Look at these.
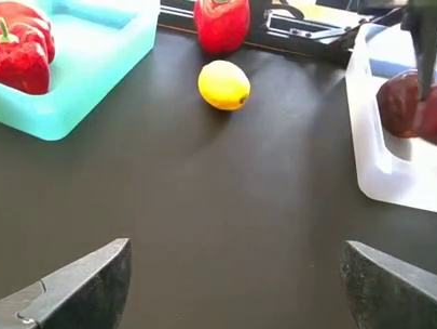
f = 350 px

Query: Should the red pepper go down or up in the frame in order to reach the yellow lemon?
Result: down
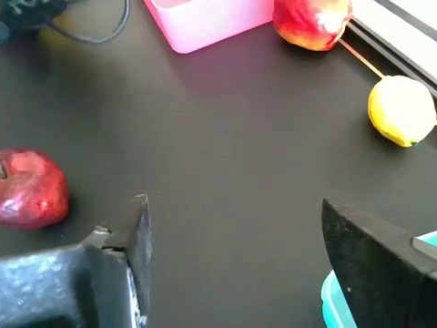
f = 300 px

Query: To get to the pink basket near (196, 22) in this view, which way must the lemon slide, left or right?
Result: left
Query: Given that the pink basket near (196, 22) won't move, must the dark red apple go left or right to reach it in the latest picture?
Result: right
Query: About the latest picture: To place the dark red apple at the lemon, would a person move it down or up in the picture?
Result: up
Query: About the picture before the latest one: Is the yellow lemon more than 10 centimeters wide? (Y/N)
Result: N
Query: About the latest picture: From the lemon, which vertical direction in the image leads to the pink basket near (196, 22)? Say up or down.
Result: up
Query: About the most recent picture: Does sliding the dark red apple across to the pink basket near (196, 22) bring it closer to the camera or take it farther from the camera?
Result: farther
